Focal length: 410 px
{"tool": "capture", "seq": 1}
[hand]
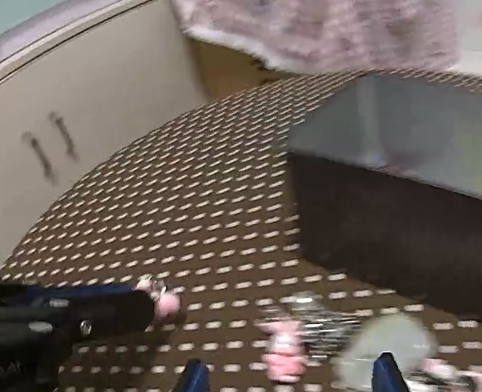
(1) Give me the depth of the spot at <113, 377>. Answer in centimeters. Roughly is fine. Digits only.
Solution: 18
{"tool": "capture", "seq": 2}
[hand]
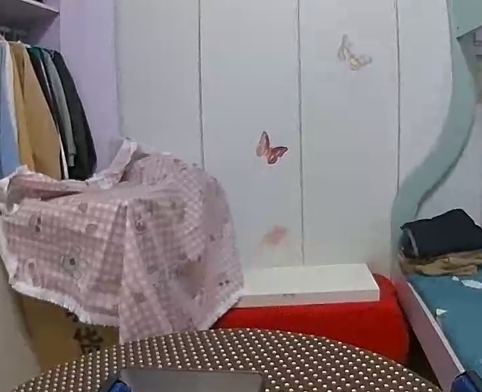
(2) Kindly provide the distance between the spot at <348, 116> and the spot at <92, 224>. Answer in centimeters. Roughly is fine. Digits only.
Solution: 110
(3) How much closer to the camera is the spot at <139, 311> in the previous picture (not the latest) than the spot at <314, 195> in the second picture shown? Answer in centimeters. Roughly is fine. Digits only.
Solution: 154
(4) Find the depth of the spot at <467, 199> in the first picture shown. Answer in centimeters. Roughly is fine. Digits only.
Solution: 13
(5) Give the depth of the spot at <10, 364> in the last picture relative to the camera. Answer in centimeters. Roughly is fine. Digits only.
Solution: 102
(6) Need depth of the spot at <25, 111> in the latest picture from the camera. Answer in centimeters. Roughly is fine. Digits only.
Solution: 127
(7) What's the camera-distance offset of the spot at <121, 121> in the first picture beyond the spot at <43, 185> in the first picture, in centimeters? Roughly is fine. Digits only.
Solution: 15
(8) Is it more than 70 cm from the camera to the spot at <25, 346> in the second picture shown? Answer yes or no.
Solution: yes
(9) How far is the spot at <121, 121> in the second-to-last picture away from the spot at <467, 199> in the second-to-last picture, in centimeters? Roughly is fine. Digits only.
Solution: 92
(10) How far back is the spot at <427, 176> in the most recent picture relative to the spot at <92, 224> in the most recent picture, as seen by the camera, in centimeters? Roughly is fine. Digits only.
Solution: 59
